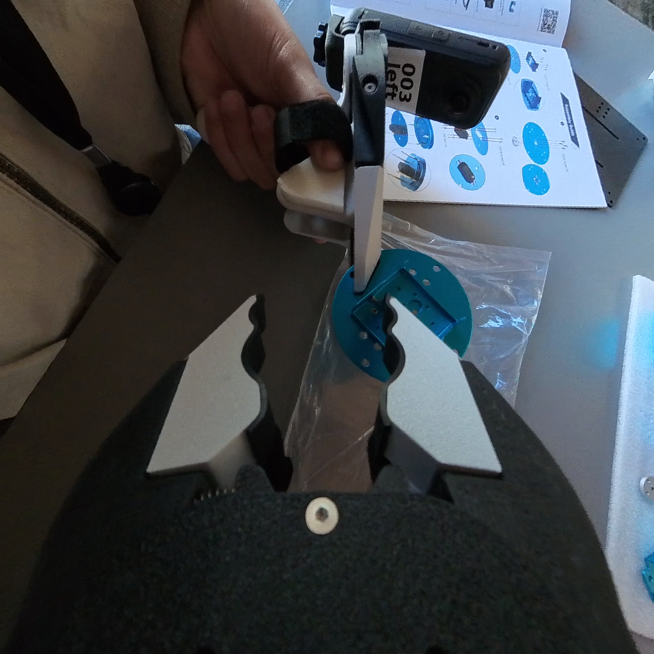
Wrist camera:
1. What's the camera's distance to the spot at pixel x=488, y=126?
11.3 inches
2. Hey, which is nearer the camera, the spot at pixel x=328, y=139 or the spot at pixel x=464, y=439?
the spot at pixel x=464, y=439
3. Relative to the camera, is the spot at pixel x=221, y=180 nearer than the spot at pixel x=524, y=130?
yes
4. What depth does the camera see the spot at pixel x=113, y=139 at?
6.9 inches
5. please estimate depth for the spot at pixel x=369, y=341
6.0 inches
6. Distance from the spot at pixel x=464, y=439 to the spot at pixel x=113, y=139?
9.8 inches
